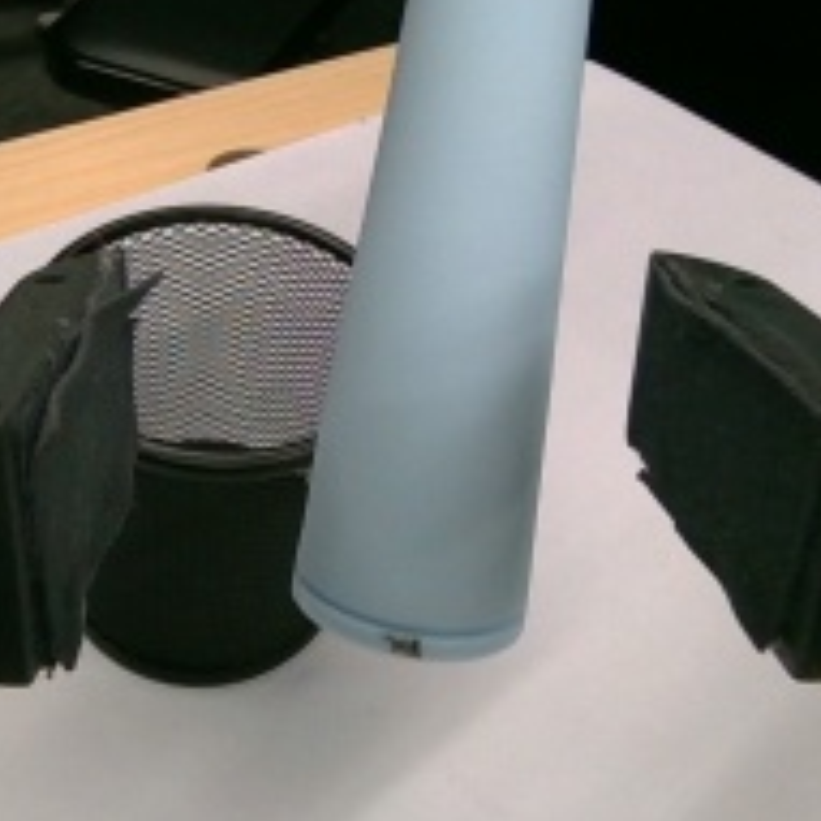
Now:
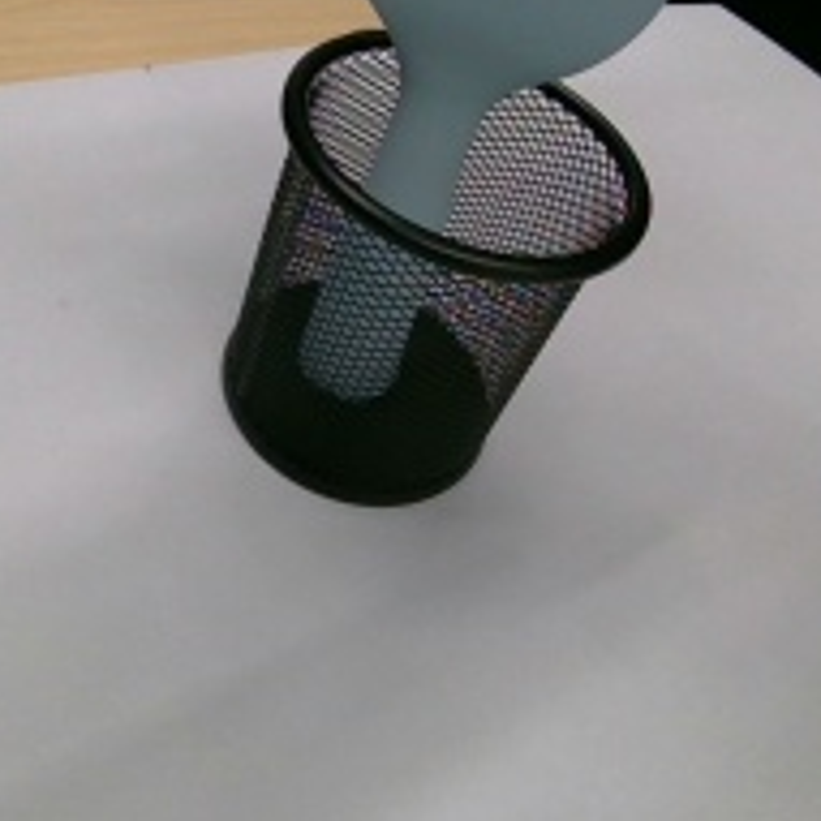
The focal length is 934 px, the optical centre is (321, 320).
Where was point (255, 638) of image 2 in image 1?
out of view
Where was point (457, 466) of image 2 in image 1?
[313, 630]
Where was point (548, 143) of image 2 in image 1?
[339, 294]
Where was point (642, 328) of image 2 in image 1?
hidden
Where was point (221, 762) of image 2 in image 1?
out of view
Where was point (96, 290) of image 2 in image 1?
out of view
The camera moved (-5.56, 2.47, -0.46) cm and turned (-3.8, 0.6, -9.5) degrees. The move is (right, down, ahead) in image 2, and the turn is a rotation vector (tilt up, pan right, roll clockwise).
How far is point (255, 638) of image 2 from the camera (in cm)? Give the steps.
Same point in image 1: out of view, so can't triangulate
Depth ≈ 22.5 cm
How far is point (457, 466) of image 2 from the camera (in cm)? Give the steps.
Same point in image 1: (313, 630)
Lens distortion: small
With the camera's turn undone = (313, 630) rotated by (3.8, -0.6, 9.5) degrees = (258, 557)
Parallax in x = 258 − 457 = -199 px
Pixels from centre = 258 − 321 = -63 px
Depth = (focal length × move right − pixels from centre × move ahead) / parallax = (934 × (-5.56) − (-63) × (-0.46)) / (-199) = (-5193.04 − 28.98) / (-199) = -5222.02 / (-199) = 26.2 cm
